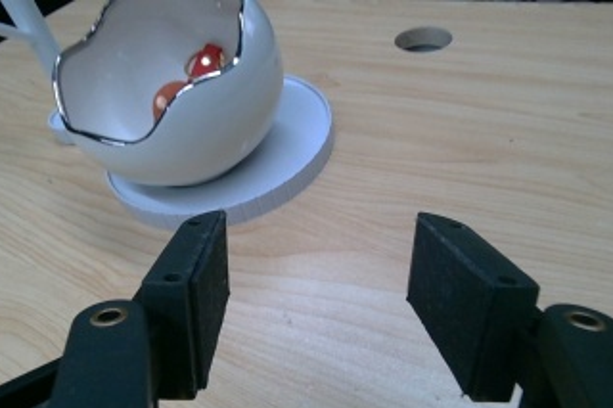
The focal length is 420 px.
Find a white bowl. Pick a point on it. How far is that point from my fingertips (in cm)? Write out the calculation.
Where the fingertips would meet: at (319, 261), depth ≈ 11.2 cm
White bowl: at (138, 45), depth ≈ 28.5 cm
Forward = object depth - fingertip depth = 28.5 - 11.2 = 17.3 cm
Right of the fingertips ≈ -11.0 cm
Down from the fingertips ≈ -13.6 cm
Total distance = sqrt(forward^2 + right^2 + down^2) = sqrt(17.3^2 + (-11.0)^2 + (-13.6)^2) = 24.6 cm
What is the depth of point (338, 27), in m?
0.415
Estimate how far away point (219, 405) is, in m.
0.185
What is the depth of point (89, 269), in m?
0.253
